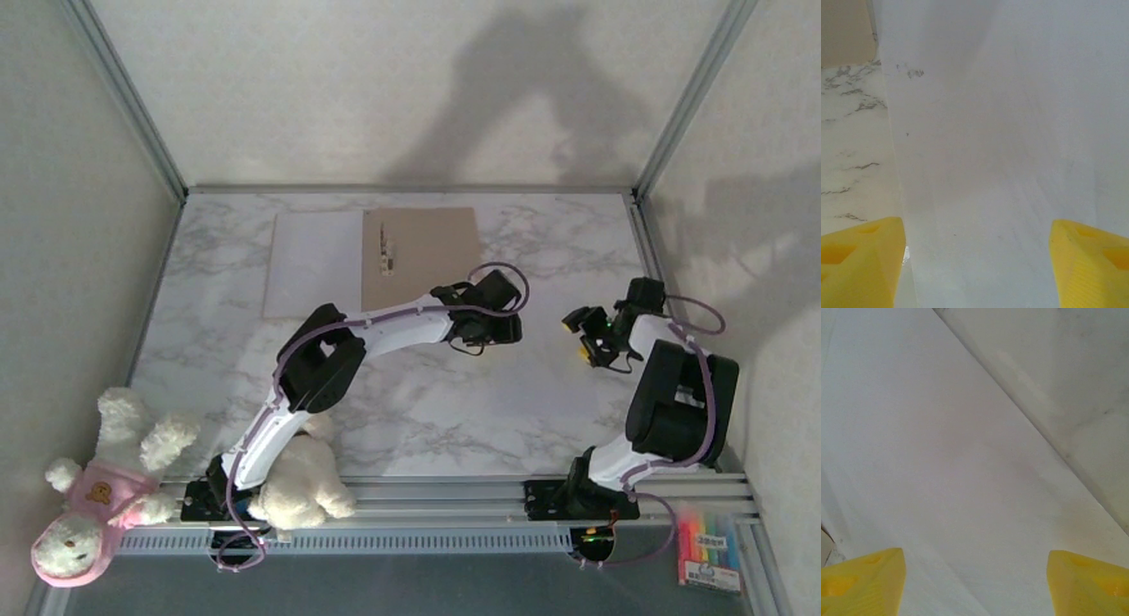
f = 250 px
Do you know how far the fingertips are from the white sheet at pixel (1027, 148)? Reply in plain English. Distance is 0.056m.
